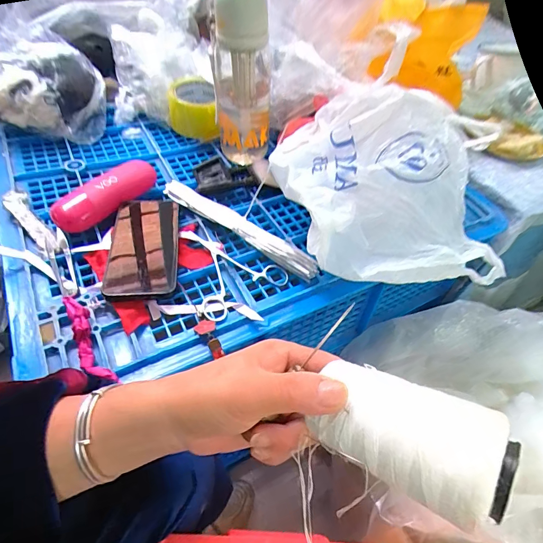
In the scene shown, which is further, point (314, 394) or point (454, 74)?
point (454, 74)

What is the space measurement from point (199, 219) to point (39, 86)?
1.149ft

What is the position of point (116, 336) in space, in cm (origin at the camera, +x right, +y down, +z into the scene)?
(-16.3, 6.9, 39.0)

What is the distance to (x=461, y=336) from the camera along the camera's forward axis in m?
0.485

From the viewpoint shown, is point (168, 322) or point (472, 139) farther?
point (472, 139)

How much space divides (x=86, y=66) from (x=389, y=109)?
1.504 ft

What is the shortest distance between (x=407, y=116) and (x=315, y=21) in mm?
217

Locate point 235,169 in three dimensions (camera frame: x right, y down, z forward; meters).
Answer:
(-0.057, -0.162, 0.589)

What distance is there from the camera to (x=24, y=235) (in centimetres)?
45.8

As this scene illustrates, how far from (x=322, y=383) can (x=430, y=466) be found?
0.062 metres

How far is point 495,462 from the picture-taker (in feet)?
0.534

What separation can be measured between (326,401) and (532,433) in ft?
1.542

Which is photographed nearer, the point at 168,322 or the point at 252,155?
the point at 168,322

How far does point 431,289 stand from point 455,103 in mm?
340

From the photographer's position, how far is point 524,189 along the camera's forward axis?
58.9 centimetres

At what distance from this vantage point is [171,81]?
630 mm

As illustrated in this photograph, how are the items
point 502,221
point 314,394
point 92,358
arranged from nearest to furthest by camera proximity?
point 314,394
point 92,358
point 502,221

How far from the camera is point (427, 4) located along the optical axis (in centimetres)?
52.8

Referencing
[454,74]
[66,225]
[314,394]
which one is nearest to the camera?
[314,394]

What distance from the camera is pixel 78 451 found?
0.258 meters

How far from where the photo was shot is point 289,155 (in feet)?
1.533

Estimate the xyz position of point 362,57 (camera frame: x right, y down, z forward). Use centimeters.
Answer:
(13.1, -30.9, 53.6)

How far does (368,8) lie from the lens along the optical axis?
51.4 cm
